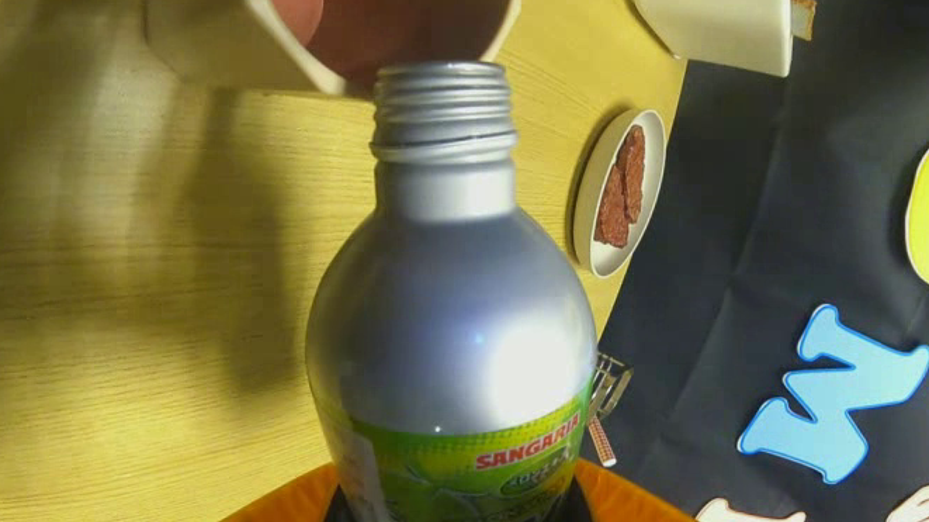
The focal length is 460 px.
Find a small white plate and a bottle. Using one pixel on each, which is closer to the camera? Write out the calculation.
Small white plate: pixel (613, 258), depth ≈ 51.0 cm
Bottle: pixel (450, 335), depth ≈ 7.6 cm
Compare the depths: 7.6 < 51.0
Closer to the camera: bottle
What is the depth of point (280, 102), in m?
0.186
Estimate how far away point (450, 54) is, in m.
0.119
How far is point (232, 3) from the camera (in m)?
0.067
